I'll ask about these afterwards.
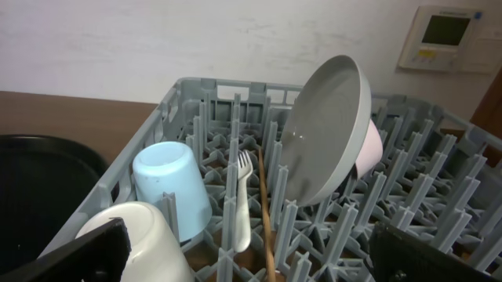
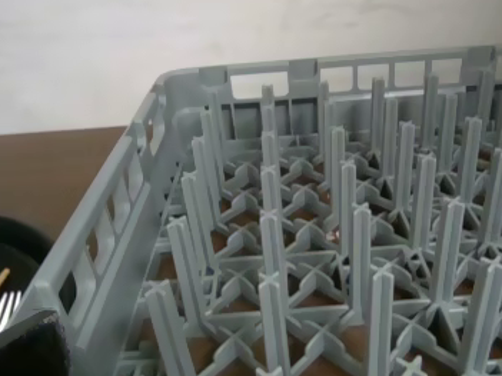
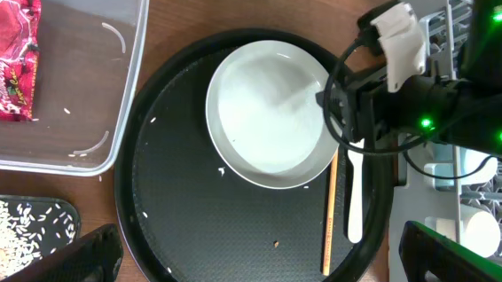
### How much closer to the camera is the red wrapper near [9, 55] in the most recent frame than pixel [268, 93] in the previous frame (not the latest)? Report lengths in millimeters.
215mm.

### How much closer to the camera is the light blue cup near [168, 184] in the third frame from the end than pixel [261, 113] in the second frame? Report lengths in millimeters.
281mm.

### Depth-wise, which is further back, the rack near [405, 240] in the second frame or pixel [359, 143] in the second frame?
Pixel [359, 143] in the second frame.

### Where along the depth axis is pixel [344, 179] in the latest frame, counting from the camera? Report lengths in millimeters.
About 402mm.

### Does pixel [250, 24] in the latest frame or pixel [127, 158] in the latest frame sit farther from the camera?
Pixel [250, 24] in the latest frame.

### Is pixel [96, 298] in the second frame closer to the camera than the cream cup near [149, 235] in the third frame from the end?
No.

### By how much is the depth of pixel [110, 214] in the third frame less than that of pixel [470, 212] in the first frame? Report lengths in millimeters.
48mm.

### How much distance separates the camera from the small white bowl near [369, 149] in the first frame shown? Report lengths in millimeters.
About 330mm.

